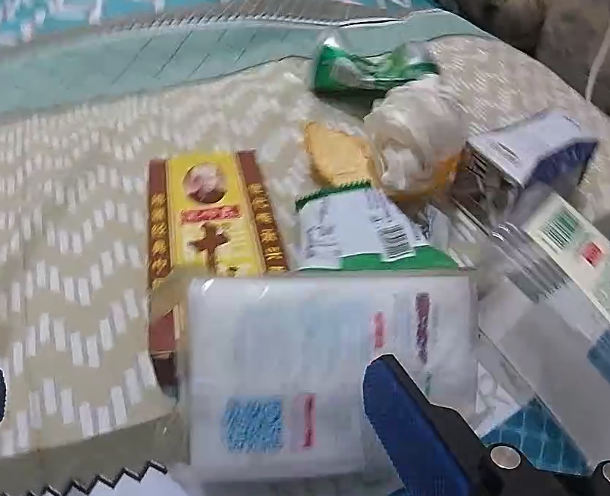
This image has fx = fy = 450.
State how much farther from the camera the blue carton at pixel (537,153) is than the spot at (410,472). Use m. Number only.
0.152
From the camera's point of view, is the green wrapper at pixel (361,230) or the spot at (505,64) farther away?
spot at (505,64)
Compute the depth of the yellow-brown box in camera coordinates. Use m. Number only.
0.201
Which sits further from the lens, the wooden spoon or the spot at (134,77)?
wooden spoon not found
